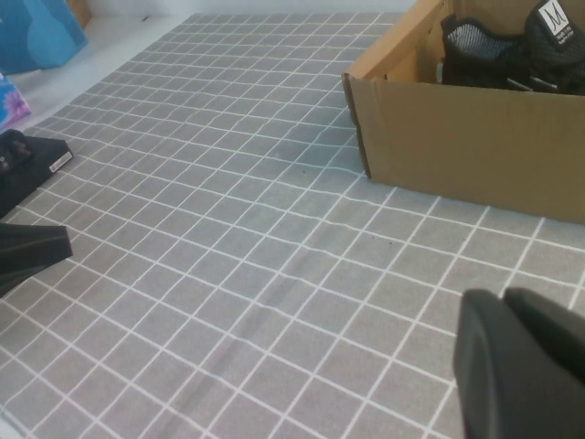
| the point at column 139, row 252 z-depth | 61.8 cm |
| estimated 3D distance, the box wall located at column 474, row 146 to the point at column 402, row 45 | 15.6 cm |
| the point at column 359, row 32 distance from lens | 88.9 cm |
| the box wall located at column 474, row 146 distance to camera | 47.1 cm |
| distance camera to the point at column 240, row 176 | 67.5 cm |
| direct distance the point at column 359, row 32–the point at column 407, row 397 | 65.8 cm |
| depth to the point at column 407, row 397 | 39.6 cm |
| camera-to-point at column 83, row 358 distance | 51.9 cm |
